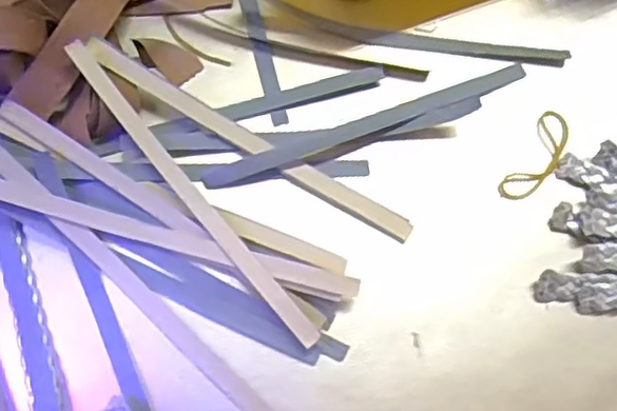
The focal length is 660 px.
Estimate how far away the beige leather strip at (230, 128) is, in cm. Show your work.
Endpoints: (89, 49), (408, 235)
Real size ≈ 17.2 cm
Apparent size = √((408 - 89)² + (235 - 49)²) = 369 px
Distance from the camera = focal length · real size / apparent size = 660 · 17.2 / 369 = 30.8 cm
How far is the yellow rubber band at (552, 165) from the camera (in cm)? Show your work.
Endpoints: (560, 114), (508, 200)
Real size ≈ 4.9 cm
Apparent size = √((560 - 508)² + (200 - 114)²) = 100 px
Distance from the camera = focal length · real size / apparent size = 660 · 4.9 / 100 = 32.3 cm
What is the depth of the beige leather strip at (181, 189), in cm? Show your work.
Endpoints: (68, 44), (315, 344)
Real size ≈ 17.4 cm
Apparent size = √((315 - 68)² + (344 - 44)²) = 389 px
Distance from the camera = focal length · real size / apparent size = 660 · 17.4 / 389 = 29.5 cm
